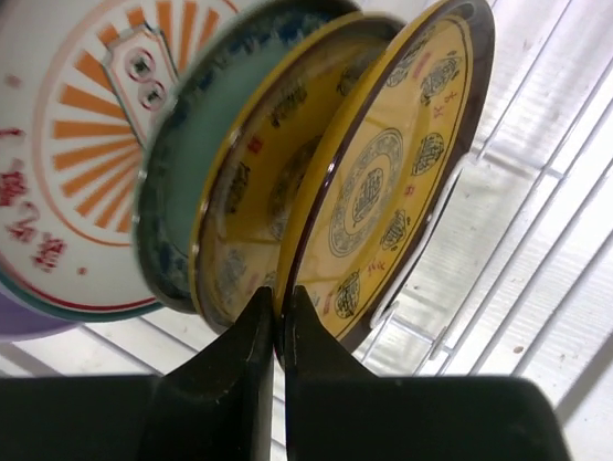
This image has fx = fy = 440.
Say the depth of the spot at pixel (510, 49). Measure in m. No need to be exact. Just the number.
0.24
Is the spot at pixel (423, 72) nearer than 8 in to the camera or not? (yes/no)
Yes
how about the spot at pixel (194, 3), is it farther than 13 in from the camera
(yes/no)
No
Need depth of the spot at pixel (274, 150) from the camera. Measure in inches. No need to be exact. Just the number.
6
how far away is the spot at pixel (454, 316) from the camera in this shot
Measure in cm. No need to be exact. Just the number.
27
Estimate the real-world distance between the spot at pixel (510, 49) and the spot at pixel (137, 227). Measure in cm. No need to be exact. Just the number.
21
